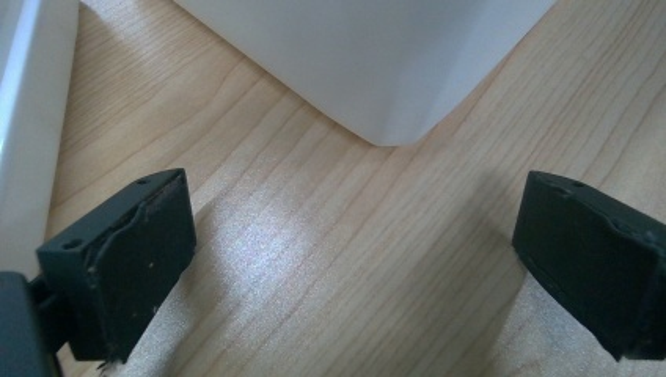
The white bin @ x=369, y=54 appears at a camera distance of 0.076 metres.
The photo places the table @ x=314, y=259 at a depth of 0.098 metres.
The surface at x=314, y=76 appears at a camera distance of 0.098 metres.
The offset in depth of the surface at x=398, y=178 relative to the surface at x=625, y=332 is 0.048 metres.
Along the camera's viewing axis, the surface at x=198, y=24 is 0.133 metres out.
